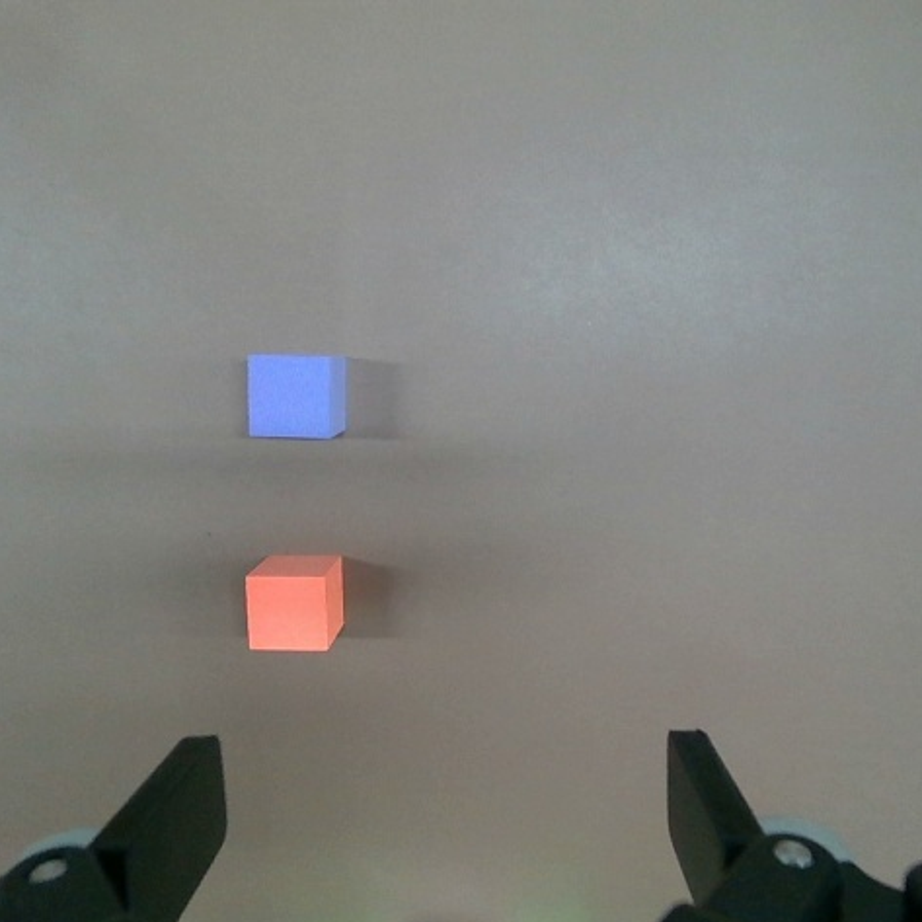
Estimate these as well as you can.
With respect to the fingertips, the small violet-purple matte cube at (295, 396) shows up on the left side of the frame.
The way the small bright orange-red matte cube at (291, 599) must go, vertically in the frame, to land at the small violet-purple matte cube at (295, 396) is up.
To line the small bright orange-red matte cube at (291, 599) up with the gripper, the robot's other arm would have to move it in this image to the right.
